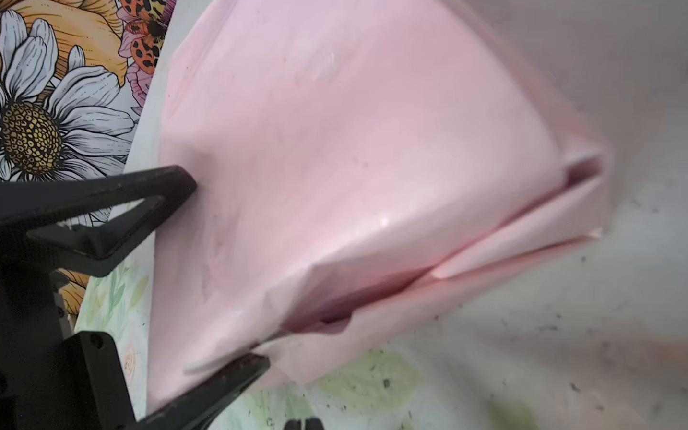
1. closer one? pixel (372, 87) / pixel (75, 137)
Pixel (372, 87).
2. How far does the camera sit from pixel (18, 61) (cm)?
About 46.1 cm.
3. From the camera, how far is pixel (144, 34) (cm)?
About 58.0 cm.
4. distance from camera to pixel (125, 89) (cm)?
About 56.7 cm.
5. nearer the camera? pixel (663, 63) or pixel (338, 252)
Pixel (338, 252).
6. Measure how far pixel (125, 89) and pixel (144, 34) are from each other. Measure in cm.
About 9.8 cm.
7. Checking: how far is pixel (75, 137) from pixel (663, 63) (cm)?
About 69.6 cm.
